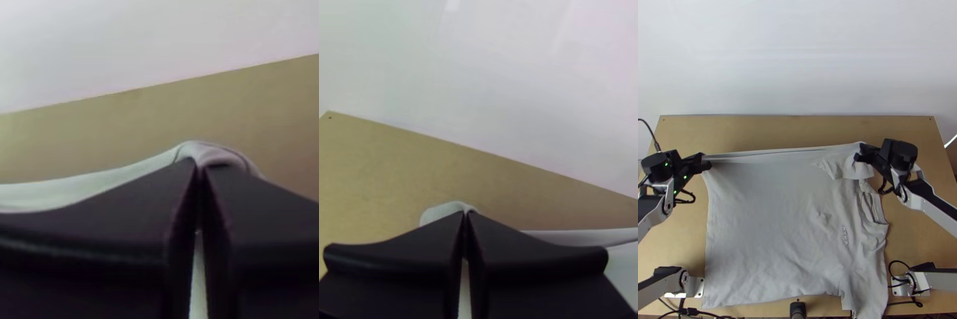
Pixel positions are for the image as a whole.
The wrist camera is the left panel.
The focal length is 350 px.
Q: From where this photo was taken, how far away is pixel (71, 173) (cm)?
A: 42.0 centimetres or so.
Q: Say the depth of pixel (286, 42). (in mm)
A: Roughly 365 millimetres from the viewpoint.
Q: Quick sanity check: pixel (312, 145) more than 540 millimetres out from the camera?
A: no
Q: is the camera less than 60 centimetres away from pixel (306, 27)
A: yes
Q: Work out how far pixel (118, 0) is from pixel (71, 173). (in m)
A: About 0.218 metres.
